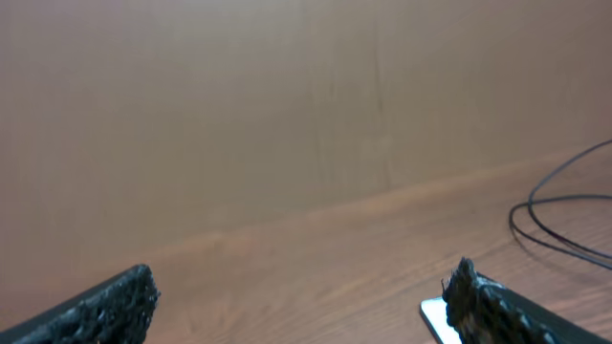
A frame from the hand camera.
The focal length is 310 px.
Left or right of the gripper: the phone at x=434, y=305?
right

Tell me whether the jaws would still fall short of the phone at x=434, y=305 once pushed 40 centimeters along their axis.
nope

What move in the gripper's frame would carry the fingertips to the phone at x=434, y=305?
right by 14.4 centimeters, down by 21.6 centimeters and forward by 17.7 centimeters

